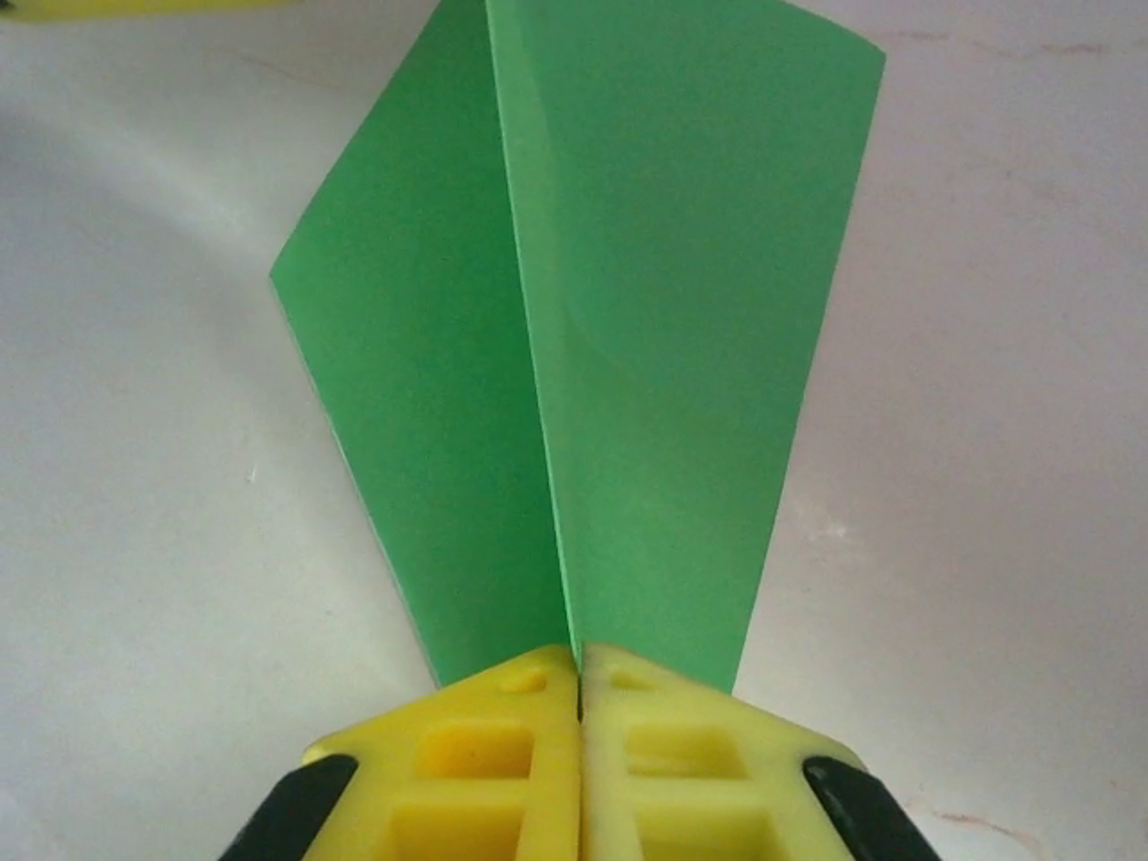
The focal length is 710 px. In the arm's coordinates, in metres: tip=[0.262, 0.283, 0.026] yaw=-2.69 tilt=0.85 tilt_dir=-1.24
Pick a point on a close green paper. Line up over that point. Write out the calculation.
Close green paper: pixel (678, 139)
Where the gripper would land: (567, 685)
Offset right in the image ~ 0.022 m
Offset up in the image ~ 0.107 m
Image right, in the arm's axes = (cos(yaw), sin(yaw)) = (cos(-2.69), sin(-2.69)) = (-0.900, -0.436)
Image up, in the arm's axes = (-sin(yaw), cos(yaw)) = (0.436, -0.900)
Move = offset right * image right + offset up * image up = 0.022 * (-0.900, -0.436) + 0.107 * (0.436, -0.900) = (0.027, -0.106) m
New position = tip + move = (0.262, 0.283) + (0.027, -0.106) = (0.289, 0.177) m
Length of the move = sqrt(0.027**2 + (-0.106)**2) = 0.109 m
Lined up before moving (within 0.02 m)? 0.109 >= 0.02, so no
